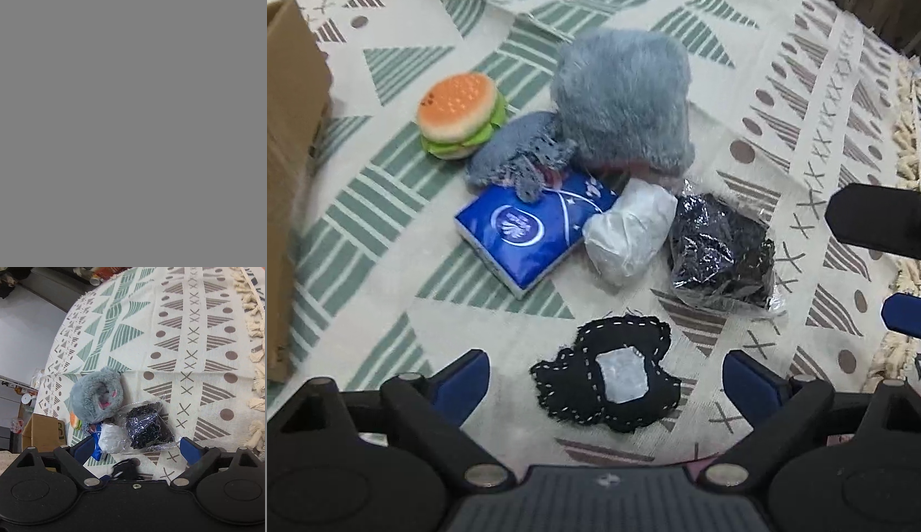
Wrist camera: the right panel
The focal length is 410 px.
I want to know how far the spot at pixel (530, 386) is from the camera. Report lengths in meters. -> Depth: 0.182m.
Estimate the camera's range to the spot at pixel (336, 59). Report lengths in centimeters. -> 24.6cm from the camera.
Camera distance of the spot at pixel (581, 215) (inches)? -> 7.7in, roughly.
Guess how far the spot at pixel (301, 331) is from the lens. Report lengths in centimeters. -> Depth: 17.0cm.
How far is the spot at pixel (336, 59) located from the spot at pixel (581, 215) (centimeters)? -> The distance is about 24.7cm.
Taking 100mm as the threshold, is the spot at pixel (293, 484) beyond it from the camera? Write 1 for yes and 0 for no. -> 0
